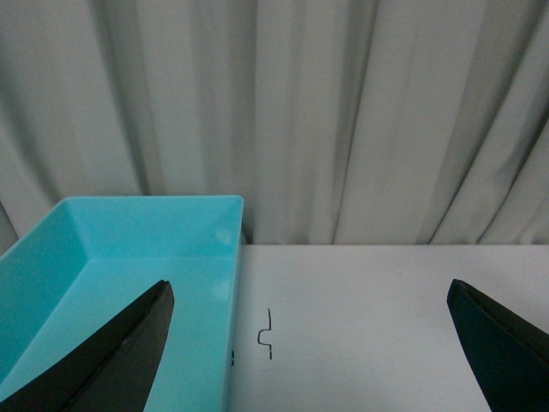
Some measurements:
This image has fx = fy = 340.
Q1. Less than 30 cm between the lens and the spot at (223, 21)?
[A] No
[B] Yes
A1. [A]

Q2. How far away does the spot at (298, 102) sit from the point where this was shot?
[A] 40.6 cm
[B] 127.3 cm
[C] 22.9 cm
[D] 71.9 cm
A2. [A]

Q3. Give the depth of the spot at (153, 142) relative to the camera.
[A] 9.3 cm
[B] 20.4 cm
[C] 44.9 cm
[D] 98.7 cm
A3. [C]

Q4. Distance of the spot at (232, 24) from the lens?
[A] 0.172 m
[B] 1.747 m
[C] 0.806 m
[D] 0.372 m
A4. [D]

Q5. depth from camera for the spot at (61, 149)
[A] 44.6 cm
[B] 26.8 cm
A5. [A]

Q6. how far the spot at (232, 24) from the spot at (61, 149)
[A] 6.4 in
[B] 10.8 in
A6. [B]

